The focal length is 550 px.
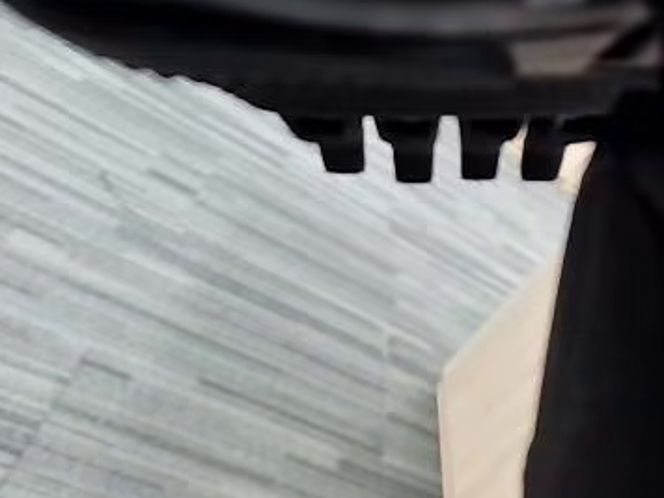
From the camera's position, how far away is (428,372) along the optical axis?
1.23 m

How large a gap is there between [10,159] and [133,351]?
0.42 meters

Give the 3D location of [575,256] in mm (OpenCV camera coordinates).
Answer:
(26, 1, 57)

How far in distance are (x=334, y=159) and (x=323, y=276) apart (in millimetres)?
1180

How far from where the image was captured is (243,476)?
87.5 cm

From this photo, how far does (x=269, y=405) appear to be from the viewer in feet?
3.21

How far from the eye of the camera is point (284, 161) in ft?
5.12

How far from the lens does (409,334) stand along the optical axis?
1289 millimetres

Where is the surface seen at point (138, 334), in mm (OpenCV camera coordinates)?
(-289, 131, 959)

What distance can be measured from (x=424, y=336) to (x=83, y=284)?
700 millimetres

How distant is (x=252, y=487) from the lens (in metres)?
0.87

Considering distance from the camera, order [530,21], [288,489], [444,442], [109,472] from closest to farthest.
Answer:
[530,21] → [109,472] → [288,489] → [444,442]

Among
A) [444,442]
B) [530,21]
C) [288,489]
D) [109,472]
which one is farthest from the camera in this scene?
[444,442]

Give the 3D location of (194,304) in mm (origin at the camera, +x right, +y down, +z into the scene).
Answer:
(-230, 97, 1054)

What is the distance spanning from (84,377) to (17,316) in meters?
0.13

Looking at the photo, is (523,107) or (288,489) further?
(288,489)

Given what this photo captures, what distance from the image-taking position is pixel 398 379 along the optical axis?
1.17 m

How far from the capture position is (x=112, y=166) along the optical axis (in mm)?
1198

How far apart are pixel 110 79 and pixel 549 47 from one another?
4.966ft

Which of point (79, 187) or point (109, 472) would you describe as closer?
point (109, 472)

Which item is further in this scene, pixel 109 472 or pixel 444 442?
pixel 444 442

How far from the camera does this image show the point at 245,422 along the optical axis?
935 mm
